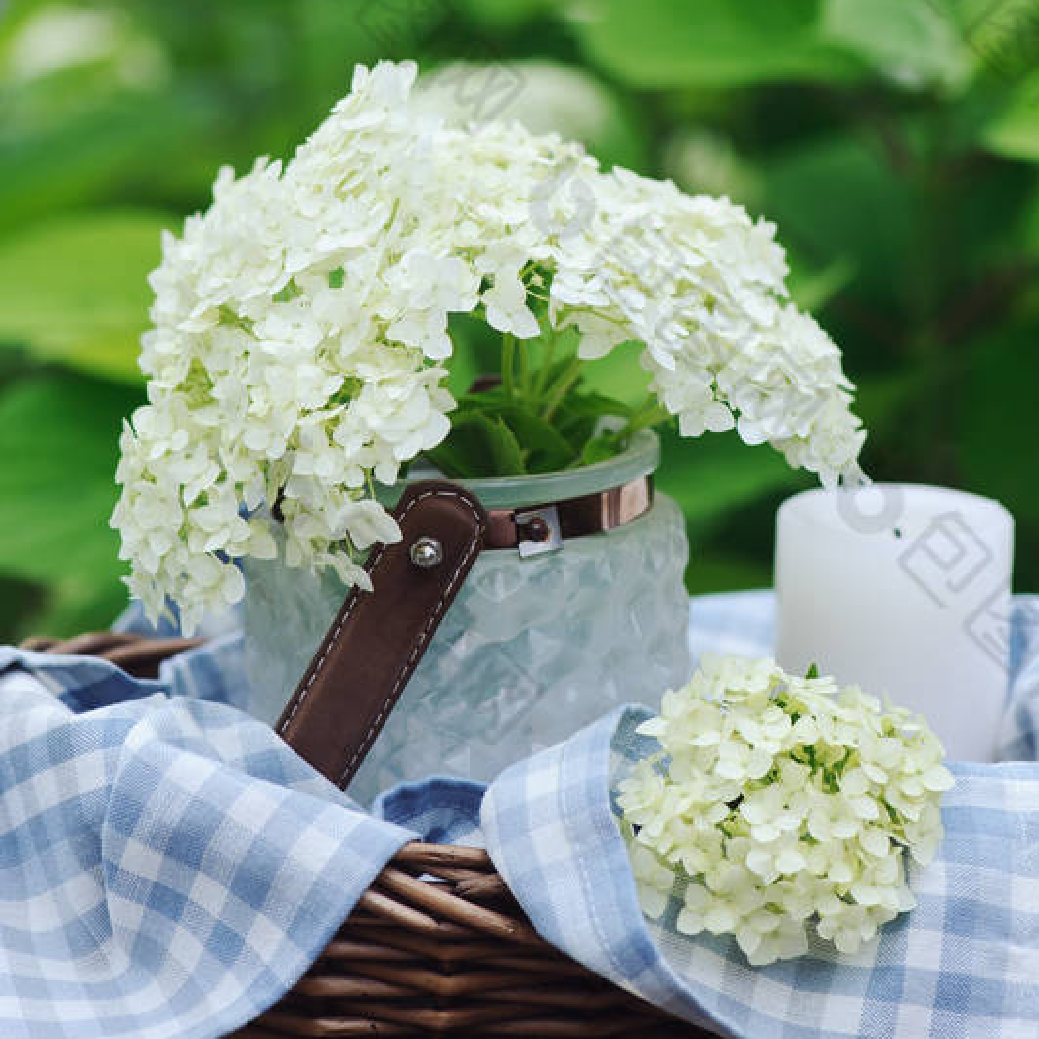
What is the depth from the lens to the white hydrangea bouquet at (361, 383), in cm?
130.2
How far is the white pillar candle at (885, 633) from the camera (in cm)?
138.4
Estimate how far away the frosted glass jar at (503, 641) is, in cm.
134.2
